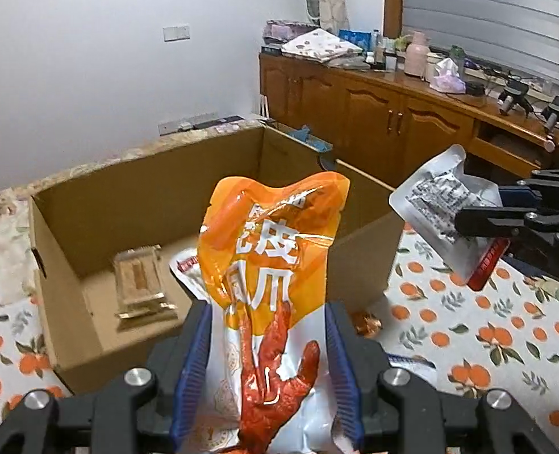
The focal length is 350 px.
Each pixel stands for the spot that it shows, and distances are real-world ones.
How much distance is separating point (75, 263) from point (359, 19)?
217.5cm

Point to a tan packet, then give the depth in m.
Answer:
[140,286], 0.345 m

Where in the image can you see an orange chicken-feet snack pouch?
(274,298)

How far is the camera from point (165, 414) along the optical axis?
0.227 feet

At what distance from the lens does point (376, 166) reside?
68.79 inches

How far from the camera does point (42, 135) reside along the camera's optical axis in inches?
63.77

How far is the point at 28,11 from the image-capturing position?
1213mm

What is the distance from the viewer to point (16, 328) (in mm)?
300

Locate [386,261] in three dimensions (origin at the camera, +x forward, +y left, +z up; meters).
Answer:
(0.326, -0.103, -0.033)

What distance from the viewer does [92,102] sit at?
68.01 inches

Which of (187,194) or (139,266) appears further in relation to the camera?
(187,194)

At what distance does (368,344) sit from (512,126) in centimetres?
135.8

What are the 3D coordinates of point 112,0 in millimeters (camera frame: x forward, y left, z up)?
(1478, 923, 1262)

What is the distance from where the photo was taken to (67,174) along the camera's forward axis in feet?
3.88

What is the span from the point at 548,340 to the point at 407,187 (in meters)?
0.29

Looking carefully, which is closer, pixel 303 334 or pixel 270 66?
pixel 303 334

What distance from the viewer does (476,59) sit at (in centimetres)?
145.5

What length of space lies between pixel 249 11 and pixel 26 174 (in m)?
1.76

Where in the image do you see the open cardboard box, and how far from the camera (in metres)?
[75,229], 0.344 metres

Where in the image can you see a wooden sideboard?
[416, 127]

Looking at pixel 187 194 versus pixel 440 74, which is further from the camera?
pixel 440 74
